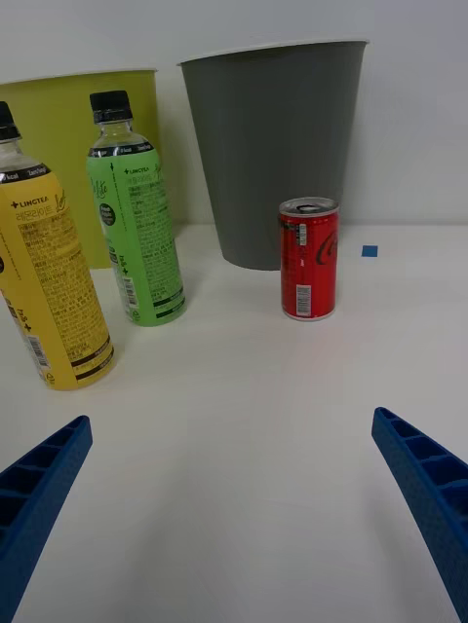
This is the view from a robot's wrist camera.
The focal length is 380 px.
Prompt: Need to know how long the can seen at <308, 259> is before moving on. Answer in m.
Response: Roughly 0.112m at its longest.

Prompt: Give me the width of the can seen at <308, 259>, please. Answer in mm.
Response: Around 49mm across.

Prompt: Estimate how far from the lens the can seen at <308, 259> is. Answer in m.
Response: 0.328m.

